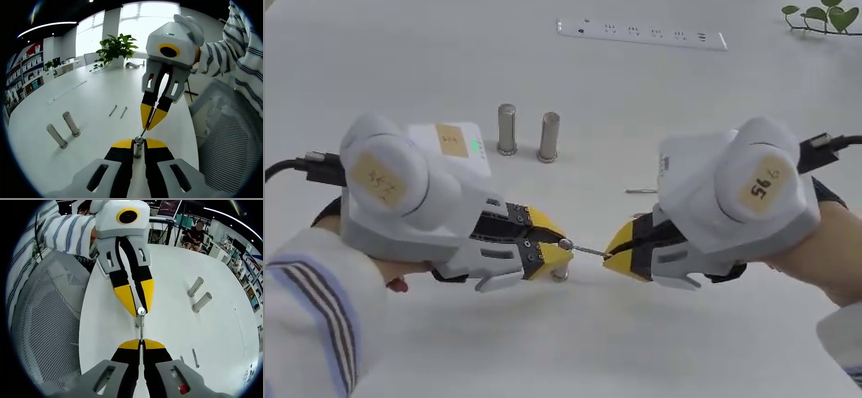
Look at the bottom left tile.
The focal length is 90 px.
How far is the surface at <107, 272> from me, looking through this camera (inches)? 4.2 inches
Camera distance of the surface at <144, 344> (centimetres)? 9.9 centimetres
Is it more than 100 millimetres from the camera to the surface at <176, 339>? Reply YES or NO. YES
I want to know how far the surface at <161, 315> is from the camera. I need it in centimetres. 18.9 centimetres
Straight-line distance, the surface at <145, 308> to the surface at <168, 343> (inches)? 3.8 inches
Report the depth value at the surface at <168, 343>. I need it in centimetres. 15.5 centimetres
